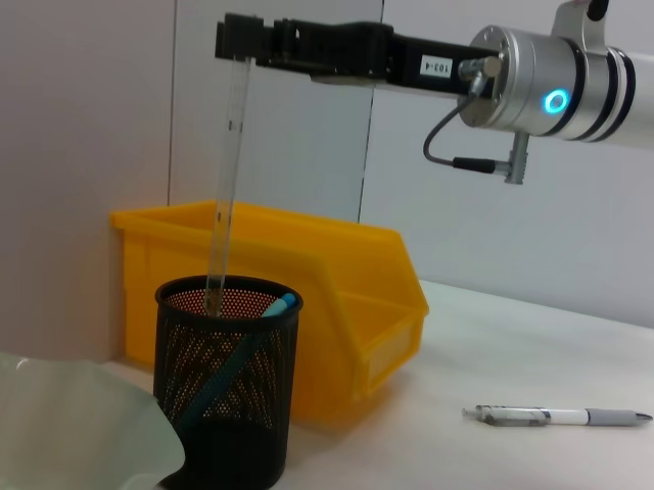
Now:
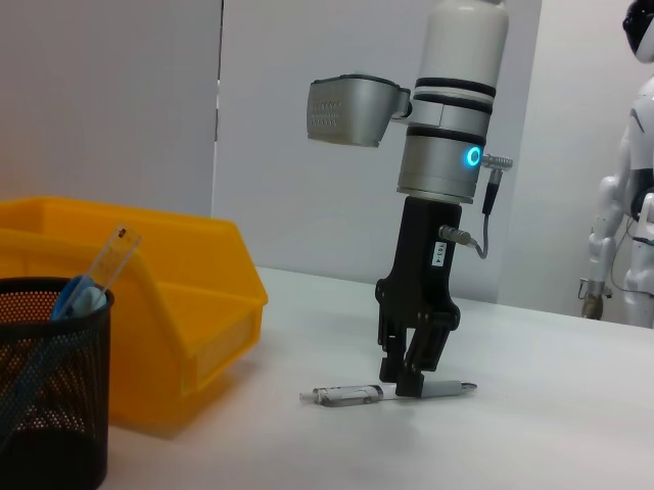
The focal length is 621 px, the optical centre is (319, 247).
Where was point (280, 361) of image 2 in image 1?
[437, 374]
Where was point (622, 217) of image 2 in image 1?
out of view
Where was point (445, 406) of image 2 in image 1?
[620, 437]
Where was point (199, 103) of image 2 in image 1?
[357, 114]
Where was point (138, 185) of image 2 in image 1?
[299, 192]
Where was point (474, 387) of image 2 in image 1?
[649, 419]
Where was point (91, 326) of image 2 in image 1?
[284, 325]
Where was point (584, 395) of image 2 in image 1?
out of view
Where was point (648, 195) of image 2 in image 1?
out of view
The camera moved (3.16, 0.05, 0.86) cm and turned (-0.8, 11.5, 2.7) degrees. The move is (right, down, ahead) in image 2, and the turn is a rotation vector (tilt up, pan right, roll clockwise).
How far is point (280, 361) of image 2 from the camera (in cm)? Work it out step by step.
Same point in image 1: (437, 374)
Lens distortion: small
Corrected for the turn = (437, 374) rotated by (0.8, -11.5, -2.7) degrees = (316, 360)
Disparity in x = 316 − 280 = 36 px
Pixels from centre = 316 − 319 = -3 px
Depth = (focal length × move right − pixels from centre × move ahead) ÷ disparity = (621 × 3.16 − (-3) × 0.86) ÷ 36 = (1962.36 − (-2.58)) ÷ 36 = 1964.94 ÷ 36 = 54.6 cm
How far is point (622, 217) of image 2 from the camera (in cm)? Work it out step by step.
Same point in image 1: out of view, so can't triangulate
Depth ≈ 207.0 cm
